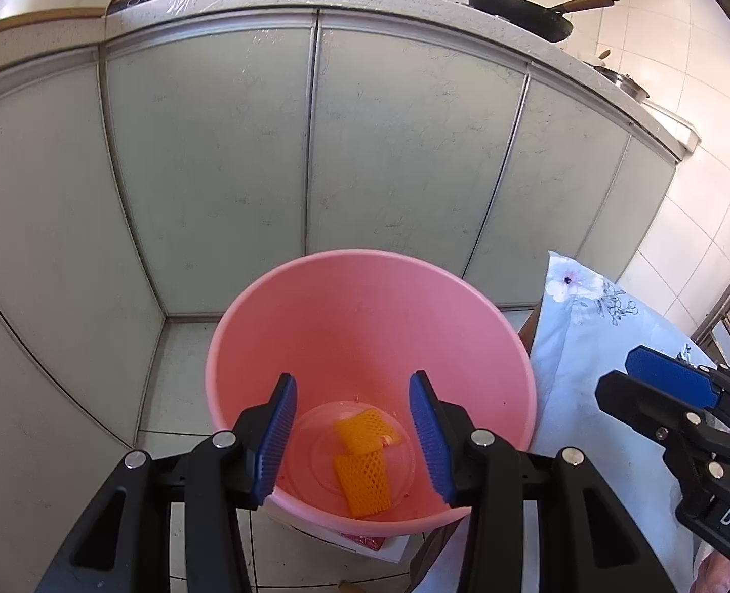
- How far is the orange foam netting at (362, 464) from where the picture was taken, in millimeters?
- 327 mm
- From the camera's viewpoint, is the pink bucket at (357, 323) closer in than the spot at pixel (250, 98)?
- yes
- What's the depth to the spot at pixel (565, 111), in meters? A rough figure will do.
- 0.48 m
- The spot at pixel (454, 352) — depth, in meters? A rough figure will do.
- 0.28 m
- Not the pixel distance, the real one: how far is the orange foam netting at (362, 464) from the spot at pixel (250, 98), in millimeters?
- 555 mm
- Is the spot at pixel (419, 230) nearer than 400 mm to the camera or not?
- no
